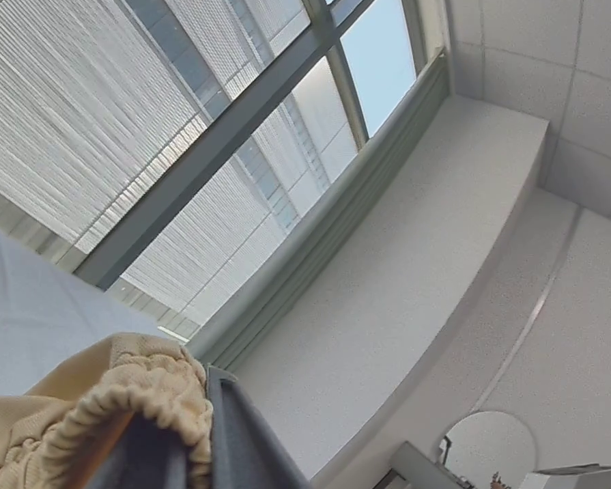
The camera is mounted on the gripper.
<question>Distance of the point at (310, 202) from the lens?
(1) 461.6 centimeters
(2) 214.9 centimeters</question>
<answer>(2)</answer>
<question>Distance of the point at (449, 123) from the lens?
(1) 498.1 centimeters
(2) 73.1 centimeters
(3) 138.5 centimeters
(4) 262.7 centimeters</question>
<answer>(4)</answer>
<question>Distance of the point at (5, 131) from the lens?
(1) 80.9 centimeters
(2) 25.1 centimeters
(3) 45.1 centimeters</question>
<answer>(1)</answer>
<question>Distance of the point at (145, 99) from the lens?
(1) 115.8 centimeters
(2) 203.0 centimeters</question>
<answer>(1)</answer>
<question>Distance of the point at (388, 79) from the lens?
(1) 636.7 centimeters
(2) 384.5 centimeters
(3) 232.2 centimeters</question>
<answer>(3)</answer>
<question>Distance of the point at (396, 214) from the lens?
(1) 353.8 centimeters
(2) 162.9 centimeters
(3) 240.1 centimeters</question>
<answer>(3)</answer>
